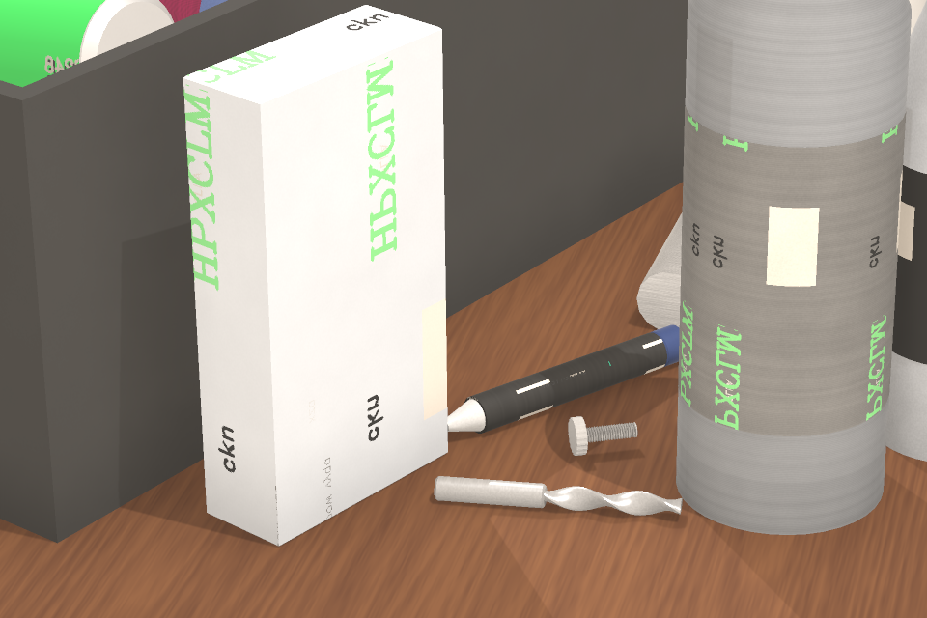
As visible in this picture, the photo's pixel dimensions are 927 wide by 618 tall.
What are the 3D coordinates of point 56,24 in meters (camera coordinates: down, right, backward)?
(-0.107, -0.152, -1.136)

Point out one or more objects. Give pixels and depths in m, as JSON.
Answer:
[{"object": "marker", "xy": [567, 381], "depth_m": 1.163}, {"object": "box", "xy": [319, 267], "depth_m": 1.048}]

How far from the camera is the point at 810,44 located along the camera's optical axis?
99.9 centimetres

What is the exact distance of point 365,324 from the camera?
42.40 inches

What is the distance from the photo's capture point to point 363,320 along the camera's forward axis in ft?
3.528

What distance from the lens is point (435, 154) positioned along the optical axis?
108.0 centimetres

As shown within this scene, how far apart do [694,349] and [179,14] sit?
474 mm

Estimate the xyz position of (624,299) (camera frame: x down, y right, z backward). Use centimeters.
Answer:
(-0.4, 6.6, -125.3)

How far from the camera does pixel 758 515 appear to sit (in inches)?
42.49

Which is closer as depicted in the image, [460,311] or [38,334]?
[38,334]

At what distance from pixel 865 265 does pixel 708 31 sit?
0.327 ft

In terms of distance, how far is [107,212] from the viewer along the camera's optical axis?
105.5 centimetres

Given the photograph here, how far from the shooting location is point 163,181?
1.074 m

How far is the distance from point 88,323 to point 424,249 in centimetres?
12.3

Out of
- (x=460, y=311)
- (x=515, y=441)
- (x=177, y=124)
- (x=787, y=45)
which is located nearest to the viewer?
(x=787, y=45)

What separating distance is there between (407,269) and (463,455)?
8.7 cm

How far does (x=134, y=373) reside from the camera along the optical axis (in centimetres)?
109.0
